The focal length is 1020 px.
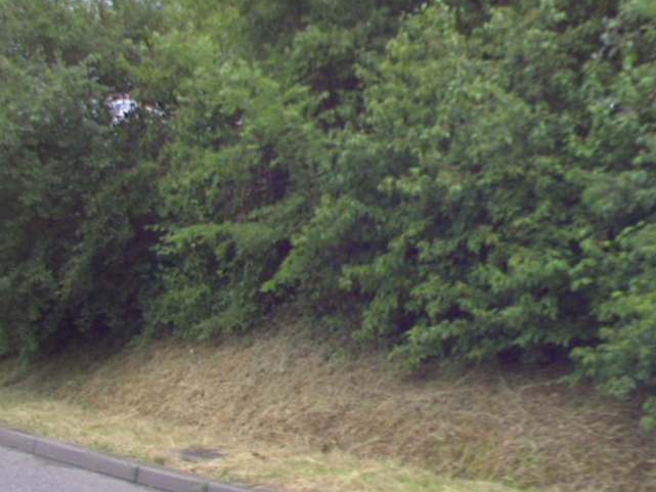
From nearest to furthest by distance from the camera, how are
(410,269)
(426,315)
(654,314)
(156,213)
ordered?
1. (654,314)
2. (410,269)
3. (426,315)
4. (156,213)

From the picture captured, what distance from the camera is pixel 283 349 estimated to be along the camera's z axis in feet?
36.0

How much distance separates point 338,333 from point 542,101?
364 cm

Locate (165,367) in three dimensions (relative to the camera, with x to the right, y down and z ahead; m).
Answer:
(-1.92, 1.41, 12.23)

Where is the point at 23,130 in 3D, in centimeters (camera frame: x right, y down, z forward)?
(-345, -127, 1191)

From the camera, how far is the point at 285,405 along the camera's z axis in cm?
982

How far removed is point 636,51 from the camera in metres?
7.76

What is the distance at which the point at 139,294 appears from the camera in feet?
43.8

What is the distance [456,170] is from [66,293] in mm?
6029

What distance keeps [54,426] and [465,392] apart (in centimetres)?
460

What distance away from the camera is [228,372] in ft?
36.6

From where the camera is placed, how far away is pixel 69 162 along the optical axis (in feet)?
42.2

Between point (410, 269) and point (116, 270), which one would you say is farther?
point (116, 270)

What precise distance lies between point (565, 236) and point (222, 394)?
14.8 feet

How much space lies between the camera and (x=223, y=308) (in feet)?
40.1

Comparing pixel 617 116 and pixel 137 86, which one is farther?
pixel 137 86

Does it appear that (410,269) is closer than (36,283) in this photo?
Yes

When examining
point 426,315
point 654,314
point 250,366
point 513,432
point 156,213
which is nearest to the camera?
point 654,314

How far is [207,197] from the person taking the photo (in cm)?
1183

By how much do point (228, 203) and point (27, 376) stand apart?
4927mm

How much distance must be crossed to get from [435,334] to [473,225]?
3.09ft

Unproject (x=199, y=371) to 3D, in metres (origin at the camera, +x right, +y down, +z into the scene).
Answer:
(-1.43, 1.37, 11.53)

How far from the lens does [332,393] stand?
954 cm
